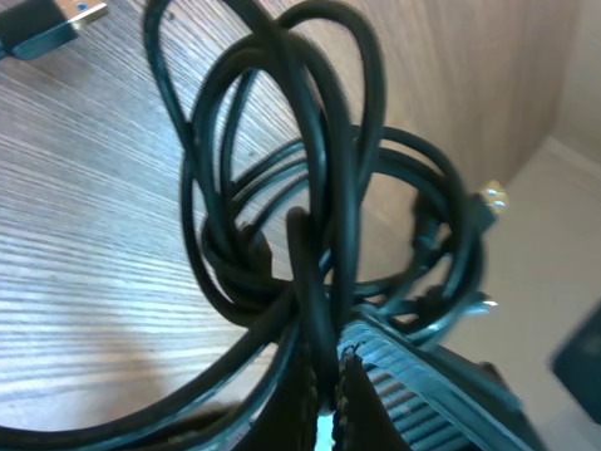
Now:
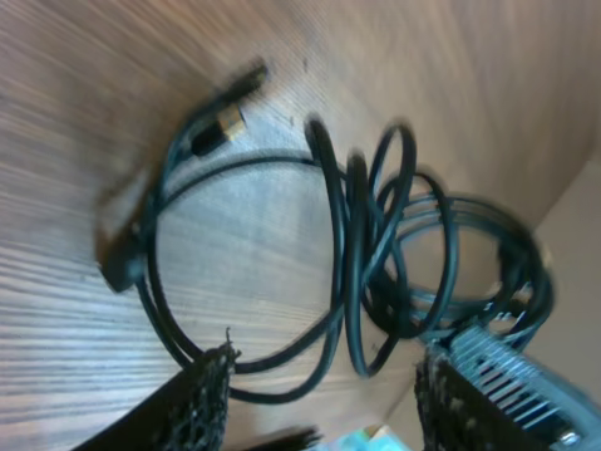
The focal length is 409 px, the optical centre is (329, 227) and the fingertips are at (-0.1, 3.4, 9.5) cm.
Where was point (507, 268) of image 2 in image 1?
[422, 225]
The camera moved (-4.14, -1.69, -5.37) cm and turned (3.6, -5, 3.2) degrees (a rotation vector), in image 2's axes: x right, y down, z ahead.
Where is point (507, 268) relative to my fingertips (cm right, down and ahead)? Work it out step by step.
In image 1: (422, 225)
Lens distortion: small
With the camera's turn undone = (422, 225) rotated by (-3.6, 5, -3.2) degrees = (461, 245)
Parallax in x = 461 - 507 = -46 px
Pixels from centre = 461 - 329 = 132 px
Depth = (focal length * move right - pixels from centre * move ahead) / parallax = (409 * (-4.14) - 132 * (-5.37)) / (-46) = (-1693.26 - (-708.84)) / (-46) = -984.42 / (-46) = 21.4 cm
Right of the camera = (x - centre x) * depth / focal length = (507 - 329) * 21.4 / 409 = 9.3 cm
Down from the camera = (y - centre y) * depth / focal length = (268 - 227) * 21.4 / 409 = 2.1 cm
Offset = (right, down, depth) - fingertips = (9.3, 2.1, 21.4) - (-0.1, 3.4, 9.5) = (9.4, -1.3, 11.9) cm
If I closed now, would that point be between the fingertips? no
